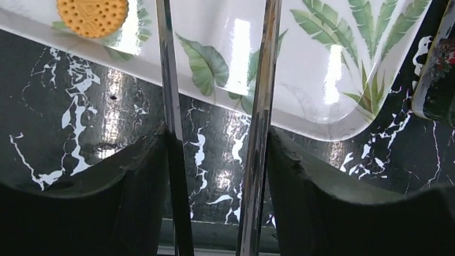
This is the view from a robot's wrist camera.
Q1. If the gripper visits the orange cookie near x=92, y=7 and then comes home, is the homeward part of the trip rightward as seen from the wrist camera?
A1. yes

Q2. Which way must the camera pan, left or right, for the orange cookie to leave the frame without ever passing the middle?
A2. right

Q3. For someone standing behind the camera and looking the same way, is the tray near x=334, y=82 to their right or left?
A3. right

